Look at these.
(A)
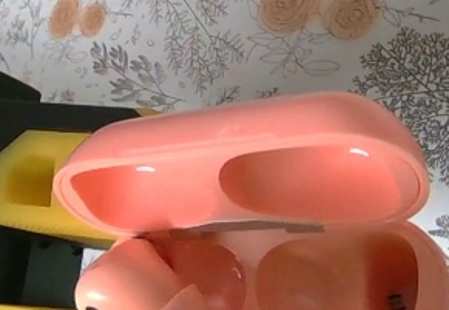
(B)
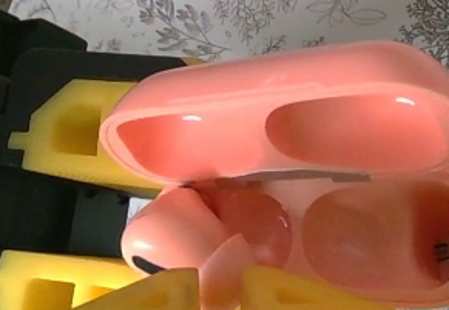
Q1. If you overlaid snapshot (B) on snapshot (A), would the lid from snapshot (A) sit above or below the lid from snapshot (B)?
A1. below

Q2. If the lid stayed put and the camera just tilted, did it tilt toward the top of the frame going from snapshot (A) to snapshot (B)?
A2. no

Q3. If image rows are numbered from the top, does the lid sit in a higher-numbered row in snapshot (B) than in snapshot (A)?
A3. no

